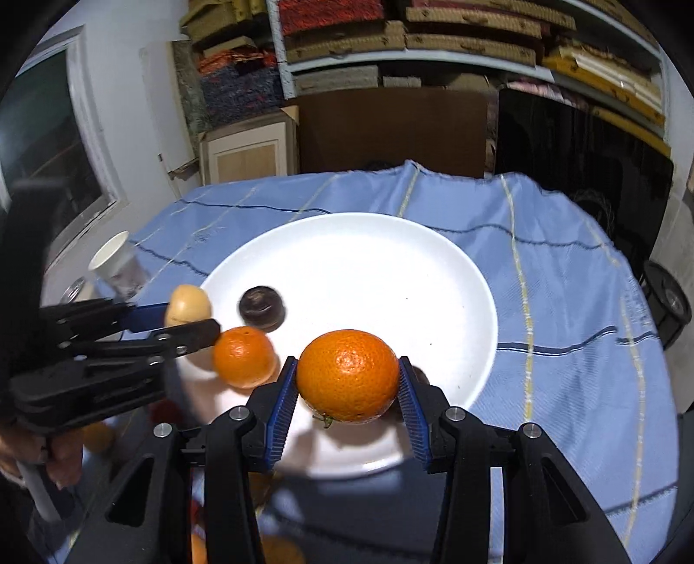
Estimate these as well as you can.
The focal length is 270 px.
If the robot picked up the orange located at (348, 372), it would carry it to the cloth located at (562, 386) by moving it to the right in the frame.
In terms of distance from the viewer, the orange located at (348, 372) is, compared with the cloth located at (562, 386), closer.
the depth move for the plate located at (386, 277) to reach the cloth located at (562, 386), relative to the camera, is closer
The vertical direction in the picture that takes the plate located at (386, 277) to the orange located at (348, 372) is down.
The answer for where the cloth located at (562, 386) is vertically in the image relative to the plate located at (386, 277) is down.
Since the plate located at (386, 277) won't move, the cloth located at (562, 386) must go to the left in the image to meet it.
